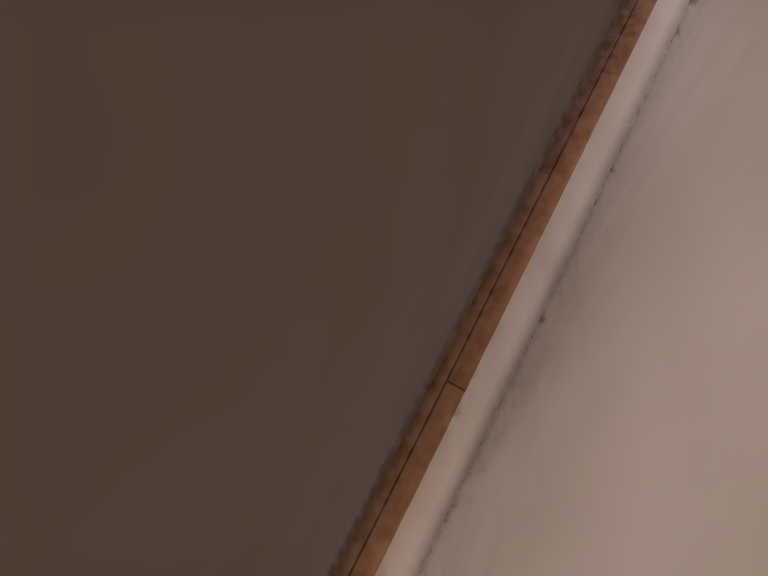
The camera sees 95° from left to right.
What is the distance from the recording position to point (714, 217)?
0.291 m

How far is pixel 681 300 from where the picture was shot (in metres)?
0.278

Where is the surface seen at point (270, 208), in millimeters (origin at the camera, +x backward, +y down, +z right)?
(-117, -26, -38)

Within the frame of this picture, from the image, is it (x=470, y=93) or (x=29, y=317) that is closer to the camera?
(x=29, y=317)

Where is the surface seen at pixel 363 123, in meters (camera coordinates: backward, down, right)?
(-0.143, -0.067, -0.008)

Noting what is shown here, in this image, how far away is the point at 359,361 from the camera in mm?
289

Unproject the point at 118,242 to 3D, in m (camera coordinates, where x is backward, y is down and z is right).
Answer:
(-0.079, -0.010, -0.059)

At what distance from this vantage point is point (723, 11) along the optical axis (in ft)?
2.081

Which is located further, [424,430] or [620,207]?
[424,430]

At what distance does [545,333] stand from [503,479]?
391mm

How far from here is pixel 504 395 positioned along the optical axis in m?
1.005

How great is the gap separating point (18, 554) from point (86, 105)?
0.113 metres

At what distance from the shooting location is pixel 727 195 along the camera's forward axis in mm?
287

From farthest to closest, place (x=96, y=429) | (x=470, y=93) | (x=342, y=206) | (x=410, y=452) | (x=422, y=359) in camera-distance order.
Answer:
(x=410, y=452)
(x=422, y=359)
(x=470, y=93)
(x=342, y=206)
(x=96, y=429)

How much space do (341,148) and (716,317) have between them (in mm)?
255

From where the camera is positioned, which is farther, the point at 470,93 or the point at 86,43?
the point at 470,93

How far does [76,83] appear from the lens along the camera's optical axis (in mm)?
61

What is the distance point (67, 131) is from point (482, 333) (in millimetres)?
1088

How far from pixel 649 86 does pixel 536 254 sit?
710 millimetres

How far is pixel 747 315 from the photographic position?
0.197 meters

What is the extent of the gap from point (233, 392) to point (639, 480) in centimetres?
24.7

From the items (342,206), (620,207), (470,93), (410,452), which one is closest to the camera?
(342,206)

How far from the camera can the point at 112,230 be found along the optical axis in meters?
0.076
